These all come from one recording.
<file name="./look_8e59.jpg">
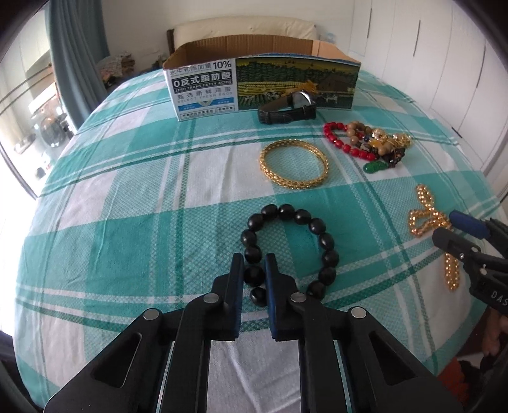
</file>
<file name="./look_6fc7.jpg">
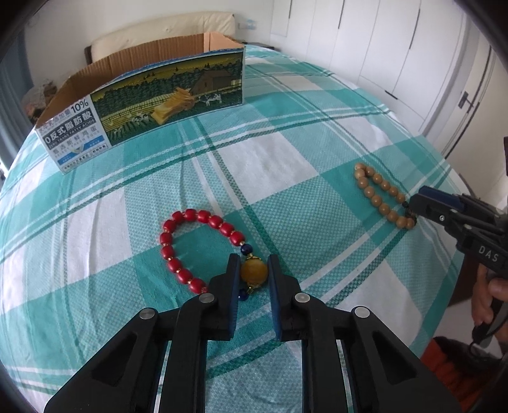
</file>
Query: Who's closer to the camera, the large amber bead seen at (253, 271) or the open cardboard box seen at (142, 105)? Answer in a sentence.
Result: Of the large amber bead seen at (253, 271) and the open cardboard box seen at (142, 105), the one in front from the camera's view is the large amber bead.
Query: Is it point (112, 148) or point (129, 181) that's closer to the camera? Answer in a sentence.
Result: Between point (112, 148) and point (129, 181), the one closer to the camera is point (129, 181).
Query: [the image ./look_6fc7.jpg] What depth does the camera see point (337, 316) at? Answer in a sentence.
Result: In camera coordinates, point (337, 316) has a depth of 0.069 meters.
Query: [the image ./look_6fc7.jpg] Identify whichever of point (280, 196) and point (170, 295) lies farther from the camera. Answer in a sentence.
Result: Ranking point (280, 196) and point (170, 295) by depth, the farther comes out as point (280, 196).
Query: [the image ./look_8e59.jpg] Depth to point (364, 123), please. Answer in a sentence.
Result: In camera coordinates, point (364, 123) has a depth of 0.239 meters.
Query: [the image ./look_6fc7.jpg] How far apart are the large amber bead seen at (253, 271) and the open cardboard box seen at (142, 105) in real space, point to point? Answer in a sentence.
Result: In the real scene, the large amber bead seen at (253, 271) and the open cardboard box seen at (142, 105) are separated by 0.210 meters, point to point.
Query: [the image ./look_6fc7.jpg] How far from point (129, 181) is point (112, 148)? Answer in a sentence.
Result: The real-world distance between point (112, 148) and point (129, 181) is approximately 0.080 meters.
